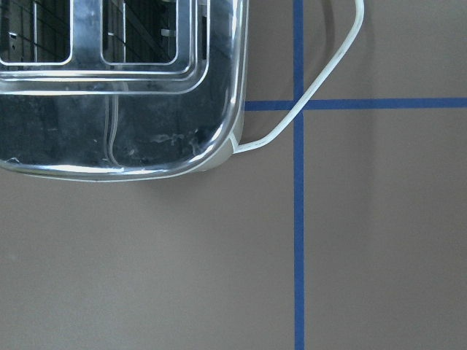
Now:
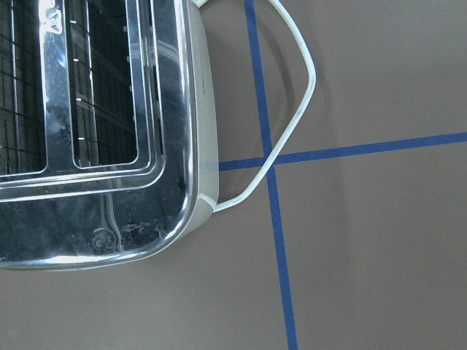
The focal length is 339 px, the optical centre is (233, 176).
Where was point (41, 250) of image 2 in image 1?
[58, 153]
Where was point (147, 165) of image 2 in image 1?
[186, 69]
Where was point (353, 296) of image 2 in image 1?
[368, 255]
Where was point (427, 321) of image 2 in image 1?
[440, 289]
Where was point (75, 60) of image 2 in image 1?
out of view
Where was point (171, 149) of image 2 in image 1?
[217, 52]
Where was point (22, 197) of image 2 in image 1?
[40, 91]
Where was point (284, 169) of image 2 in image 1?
[314, 116]
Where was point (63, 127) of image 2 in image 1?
[92, 13]
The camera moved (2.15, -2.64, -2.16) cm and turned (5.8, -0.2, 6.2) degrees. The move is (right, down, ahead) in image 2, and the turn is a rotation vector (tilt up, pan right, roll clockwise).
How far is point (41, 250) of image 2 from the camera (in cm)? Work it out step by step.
In image 1: (58, 153)
Lens distortion: small
Without the rotation = (58, 153) rotated by (-5.8, 0.2, -6.2) degrees = (60, 206)
Disparity in y = 206 − 250 = -44 px
Pixels from centre = 206 − 176 = 30 px
Depth = (focal length × move down − pixels from centre × move ahead) / disparity = (339 × (-2.64) − 30 × (-2.16)) / (-44) = (-894.96 − (-64.8)) / (-44) = -830.16 / (-44) = 18.9 cm
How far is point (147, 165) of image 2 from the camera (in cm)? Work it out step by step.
In image 1: (186, 69)
Lens distortion: small
Without the rotation = (186, 69) rotated by (-5.8, 0.2, -6.2) degrees = (179, 111)
Disparity in y = 111 − 165 = -54 px
Pixels from centre = 111 − 176 = -65 px
Depth = (focal length × move down − pixels from centre × move ahead) / disparity = (339 × (-2.64) − (-65) × (-2.16)) / (-54) = (-894.96 − 140.4) / (-54) = -1035.36 / (-54) = 19.2 cm
